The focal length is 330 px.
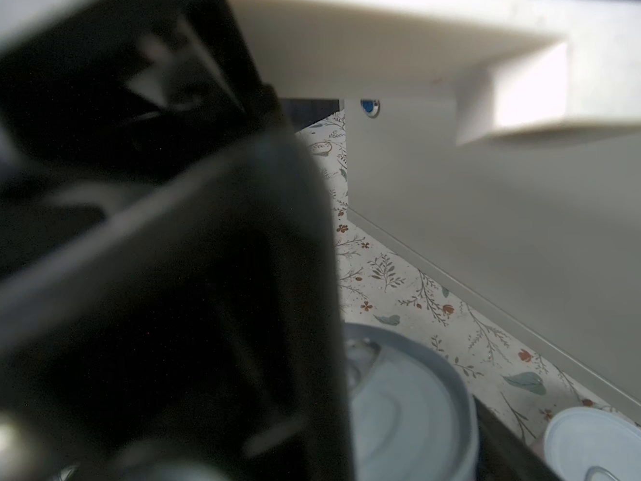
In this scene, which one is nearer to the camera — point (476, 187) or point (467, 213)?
point (476, 187)

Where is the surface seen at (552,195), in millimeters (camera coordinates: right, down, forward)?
(169, -32, 240)

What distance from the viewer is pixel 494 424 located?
7.9 centimetres

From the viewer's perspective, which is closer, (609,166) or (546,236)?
(609,166)

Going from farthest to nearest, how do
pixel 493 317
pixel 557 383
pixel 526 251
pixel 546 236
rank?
pixel 493 317, pixel 557 383, pixel 526 251, pixel 546 236

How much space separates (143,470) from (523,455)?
7.3 centimetres

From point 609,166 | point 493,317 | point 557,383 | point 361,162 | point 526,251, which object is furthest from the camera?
point 361,162

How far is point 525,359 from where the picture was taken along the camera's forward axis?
1.039ft

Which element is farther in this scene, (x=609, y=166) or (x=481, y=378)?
(x=481, y=378)

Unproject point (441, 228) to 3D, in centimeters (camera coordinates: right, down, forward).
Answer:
(12.5, -1.3, 34.3)

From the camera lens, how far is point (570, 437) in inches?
8.60

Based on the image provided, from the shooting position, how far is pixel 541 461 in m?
0.068

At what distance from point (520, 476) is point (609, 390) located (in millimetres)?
301

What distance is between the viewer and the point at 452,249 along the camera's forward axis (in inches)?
13.52

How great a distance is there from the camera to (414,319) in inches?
14.07

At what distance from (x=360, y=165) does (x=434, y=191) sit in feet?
0.350

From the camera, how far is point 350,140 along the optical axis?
1.290 ft

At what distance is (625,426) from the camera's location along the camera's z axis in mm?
219

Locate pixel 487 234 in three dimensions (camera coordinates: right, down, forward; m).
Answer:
(0.153, -0.005, 0.302)

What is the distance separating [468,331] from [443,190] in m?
0.139

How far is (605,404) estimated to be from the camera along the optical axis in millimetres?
285

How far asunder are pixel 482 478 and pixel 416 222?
305mm

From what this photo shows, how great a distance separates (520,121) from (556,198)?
222 millimetres
